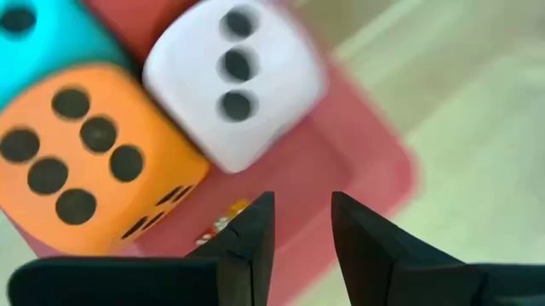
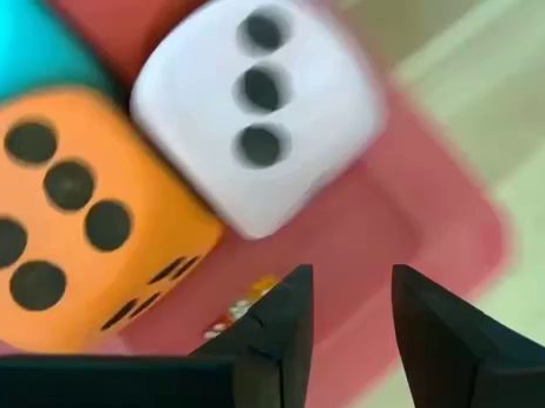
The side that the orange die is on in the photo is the left.
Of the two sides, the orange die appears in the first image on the left.
